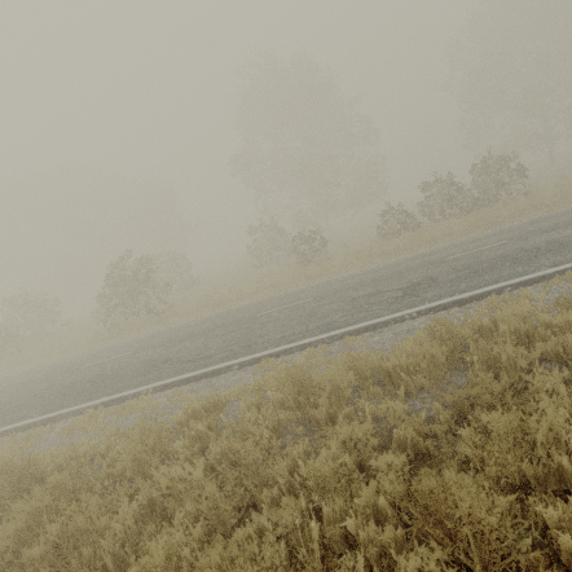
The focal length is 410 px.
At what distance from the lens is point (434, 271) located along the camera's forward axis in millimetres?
11181

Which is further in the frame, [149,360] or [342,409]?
[149,360]

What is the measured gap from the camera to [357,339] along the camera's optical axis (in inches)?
329

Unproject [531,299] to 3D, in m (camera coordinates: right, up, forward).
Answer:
(4.48, -0.22, 7.67)

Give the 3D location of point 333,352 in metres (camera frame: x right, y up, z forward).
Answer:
(0.91, -1.26, 8.23)

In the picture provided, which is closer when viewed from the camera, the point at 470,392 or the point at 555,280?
the point at 470,392

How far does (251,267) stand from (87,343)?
1362 centimetres

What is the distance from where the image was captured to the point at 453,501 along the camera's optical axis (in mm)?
3362

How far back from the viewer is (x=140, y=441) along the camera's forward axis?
18.7 feet

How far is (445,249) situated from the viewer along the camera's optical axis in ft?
46.0

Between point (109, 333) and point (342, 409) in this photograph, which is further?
point (109, 333)

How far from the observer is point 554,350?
5.40 metres

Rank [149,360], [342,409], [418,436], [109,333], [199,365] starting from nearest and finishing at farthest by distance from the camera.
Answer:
[418,436] → [342,409] → [199,365] → [149,360] → [109,333]

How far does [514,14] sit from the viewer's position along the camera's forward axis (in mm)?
32038

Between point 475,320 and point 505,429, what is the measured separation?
3.01 meters

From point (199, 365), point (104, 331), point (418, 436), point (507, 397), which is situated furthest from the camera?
point (104, 331)

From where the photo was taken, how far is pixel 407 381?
18.9ft

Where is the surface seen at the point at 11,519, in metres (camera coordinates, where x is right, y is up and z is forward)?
(-3.17, -2.66, 4.99)
